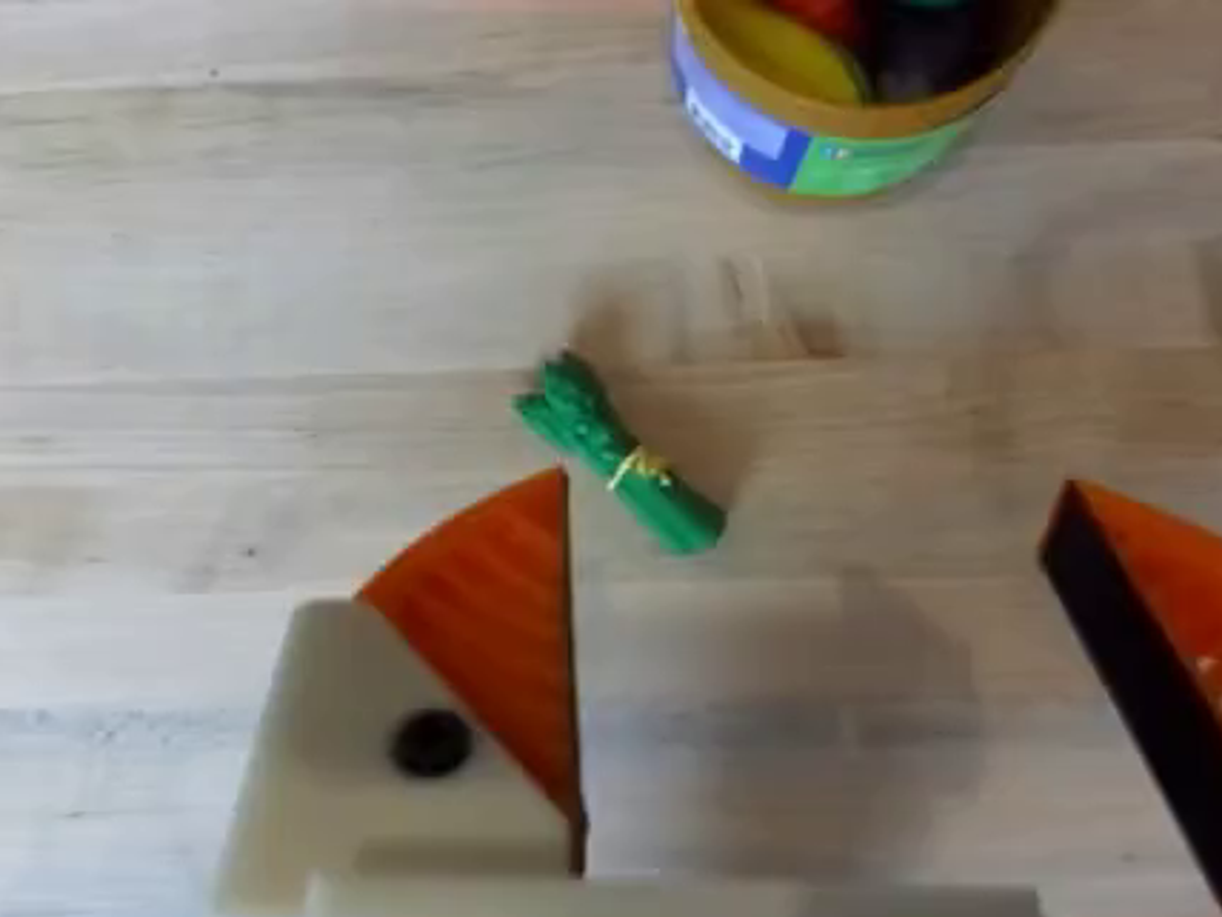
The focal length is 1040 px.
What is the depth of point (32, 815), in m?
0.424
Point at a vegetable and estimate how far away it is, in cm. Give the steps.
Position in the image: (623, 461)
Edge pixels: (535, 373), (709, 547)
Apparent span = sqrt((709 - 535)^2 + (547 - 373)^2) = 246 px
Actual span: about 10.3 cm
Distance = focal length * actual span / apparent span = 1040 * 10.3 / 246 = 43.5 cm
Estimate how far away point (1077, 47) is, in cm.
48.2
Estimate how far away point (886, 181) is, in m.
0.447
